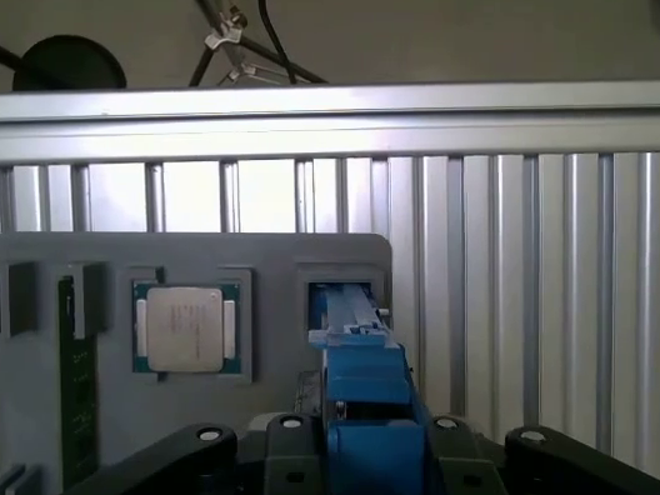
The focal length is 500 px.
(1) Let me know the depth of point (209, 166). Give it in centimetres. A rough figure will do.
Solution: Roughly 26 centimetres from the viewpoint.
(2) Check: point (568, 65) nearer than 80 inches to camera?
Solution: yes
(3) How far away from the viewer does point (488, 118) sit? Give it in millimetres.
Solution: Approximately 265 millimetres.
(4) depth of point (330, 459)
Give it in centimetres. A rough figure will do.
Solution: Depth: 11 centimetres.
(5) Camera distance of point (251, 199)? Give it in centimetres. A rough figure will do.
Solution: 26 centimetres from the camera.
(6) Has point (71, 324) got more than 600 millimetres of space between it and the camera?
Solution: no
